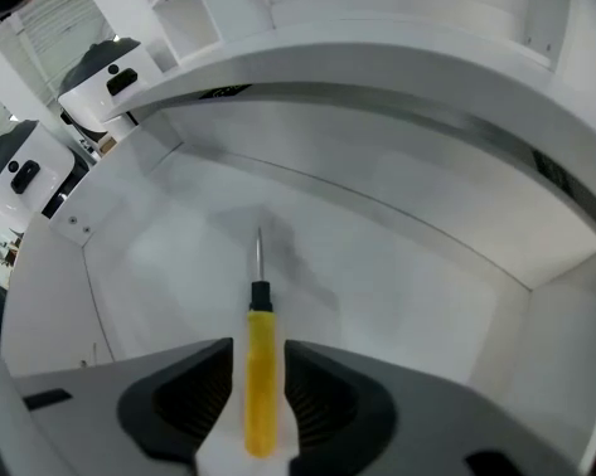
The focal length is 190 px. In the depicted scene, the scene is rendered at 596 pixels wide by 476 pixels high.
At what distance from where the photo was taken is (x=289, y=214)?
0.585 feet

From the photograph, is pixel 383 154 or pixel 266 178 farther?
pixel 266 178

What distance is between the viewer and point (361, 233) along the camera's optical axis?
0.159 m

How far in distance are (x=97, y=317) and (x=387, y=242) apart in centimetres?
32.4

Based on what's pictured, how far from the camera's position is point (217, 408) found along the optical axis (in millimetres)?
67

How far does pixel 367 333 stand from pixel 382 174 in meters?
0.124

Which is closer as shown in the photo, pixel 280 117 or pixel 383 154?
pixel 383 154

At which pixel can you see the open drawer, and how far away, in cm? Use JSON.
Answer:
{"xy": [398, 275], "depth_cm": 13.9}

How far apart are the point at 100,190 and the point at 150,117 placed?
6.09 inches

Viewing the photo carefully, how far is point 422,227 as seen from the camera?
0.154 metres

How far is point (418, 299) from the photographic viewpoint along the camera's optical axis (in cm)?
12.8

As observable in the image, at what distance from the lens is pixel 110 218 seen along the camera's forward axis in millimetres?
231

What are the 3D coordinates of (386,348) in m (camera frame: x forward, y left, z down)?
(0.116, -0.063, 0.074)

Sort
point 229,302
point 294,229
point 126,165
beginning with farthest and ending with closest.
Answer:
point 126,165 > point 294,229 > point 229,302

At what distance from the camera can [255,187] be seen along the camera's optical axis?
0.666ft

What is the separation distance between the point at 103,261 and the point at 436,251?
0.390 meters

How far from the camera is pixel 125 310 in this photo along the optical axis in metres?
0.146

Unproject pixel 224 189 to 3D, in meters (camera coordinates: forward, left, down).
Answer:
(0.210, 0.084, -0.058)

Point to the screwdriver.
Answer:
[260,370]
